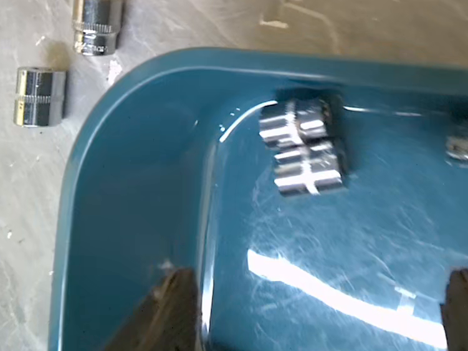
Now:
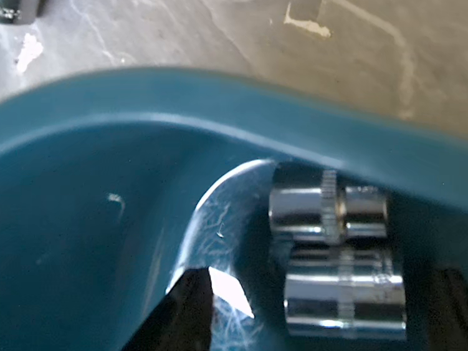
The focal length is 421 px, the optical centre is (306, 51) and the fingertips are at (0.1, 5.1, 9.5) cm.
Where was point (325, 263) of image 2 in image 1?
[295, 153]
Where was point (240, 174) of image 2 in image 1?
[242, 121]
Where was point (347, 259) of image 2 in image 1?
[307, 150]
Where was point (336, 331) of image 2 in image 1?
[308, 192]
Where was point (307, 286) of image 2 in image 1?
[287, 170]
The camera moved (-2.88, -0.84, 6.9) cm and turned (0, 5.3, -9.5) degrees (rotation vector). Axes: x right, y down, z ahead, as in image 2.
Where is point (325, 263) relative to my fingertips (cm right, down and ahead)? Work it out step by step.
Same point in image 1: (295, 153)
Lens distortion: small
Corrected for the turn = (295, 153) rotated by (0, -5.3, 9.5) degrees = (239, 147)
Disparity in y = 147 − 263 = -116 px
Pixels from centre = 147 − 51 = 96 px
Depth = (focal length × move down − pixels from centre × move ahead) / disparity = (421 × (-0.84) − 96 × 6.9) / (-116) = (-353.64 − 662.4) / (-116) = -1016.04 / (-116) = 8.8 cm
Right of the camera ≈ 0.4 cm
Down from the camera ≈ 4.1 cm
From the fingertips = (right, down, depth) − fingertips = (0.4, 4.1, 8.8) − (0.1, 5.1, 9.5) = (0.3, -1.0, -0.7) cm
Between the fingers? maybe
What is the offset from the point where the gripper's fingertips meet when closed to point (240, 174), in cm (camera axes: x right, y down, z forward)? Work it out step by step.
Same point in image 1: (242, 121)
Lens distortion: small
Corrected for the turn = (242, 121) rotated by (0, -5.3, 9.5) degrees = (191, 107)
Disparity in y = 107 − 174 = -67 px
Pixels from centre = 107 − 51 = 56 px
Depth = (focal length × move down − pixels from centre × move ahead) / disparity = (421 × (-0.84) − 56 × 6.9) / (-67) = (-353.64 − 386.4) / (-67) = -740.04 / (-67) = 11.0 cm
Right of the camera ≈ -1.7 cm
Down from the camera ≈ 3.0 cm
From the fingertips = (right, down, depth) − fingertips = (-1.7, 3.0, 11.0) − (0.1, 5.1, 9.5) = (-1.8, -2.1, 1.5) cm
Between the fingers? no
